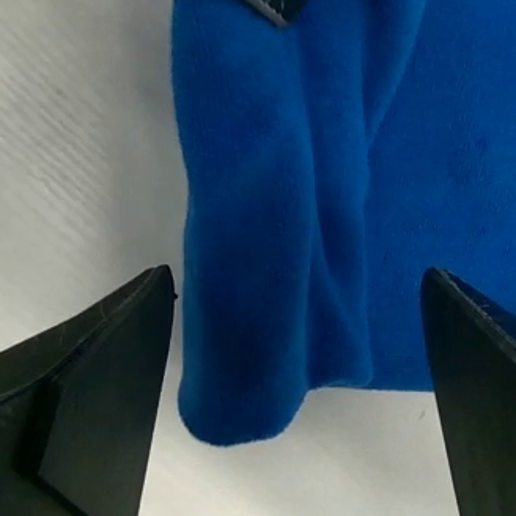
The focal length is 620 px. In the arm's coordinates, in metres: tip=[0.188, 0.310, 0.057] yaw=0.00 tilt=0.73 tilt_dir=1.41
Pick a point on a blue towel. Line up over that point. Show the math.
Blue towel: pixel (381, 140)
Going straight down, the gripper lands at: (295, 282)
Offset right in the image ≈ 0.032 m
Offset up in the image ≈ 0.032 m
Image right, in the arm's axes = (cos(yaw), sin(yaw)) = (cos(0.00), sin(0.00)) = (1.000, 0.000)
Image up, in the arm's axes = (-sin(yaw), cos(yaw)) = (0.000, 1.000)
Move = offset right · image right + offset up · image up = 0.032 · (1.000, 0.000) + 0.032 · (0.000, 1.000) = (0.032, 0.032) m
Goal = tip + move = (0.188, 0.310) + (0.032, 0.032) = (0.220, 0.342) m
Length of the move = √(0.032² + 0.032²) = 0.045 m
Lined up before the move (within 0.02 m)? 0.045 ≥ 0.02, so no
